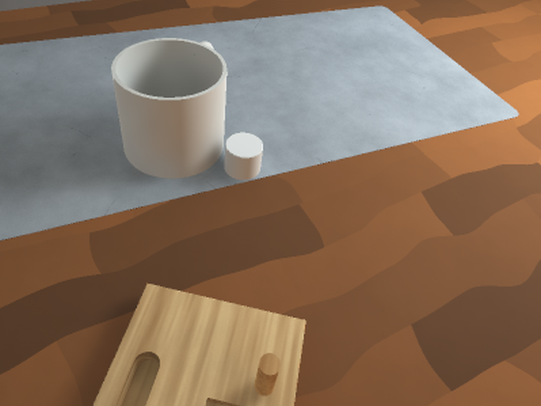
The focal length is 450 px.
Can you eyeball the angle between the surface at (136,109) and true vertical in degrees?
0°

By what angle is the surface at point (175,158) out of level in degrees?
90°

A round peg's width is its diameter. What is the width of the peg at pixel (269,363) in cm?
1.1 centimeters

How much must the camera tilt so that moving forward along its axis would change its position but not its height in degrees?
49°

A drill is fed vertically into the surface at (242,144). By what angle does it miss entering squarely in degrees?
0°

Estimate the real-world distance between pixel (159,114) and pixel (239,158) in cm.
7.2 centimeters

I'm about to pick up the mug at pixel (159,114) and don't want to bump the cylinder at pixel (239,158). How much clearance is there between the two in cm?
0.7 centimeters

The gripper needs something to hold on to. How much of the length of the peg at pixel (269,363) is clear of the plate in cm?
2.9 centimeters

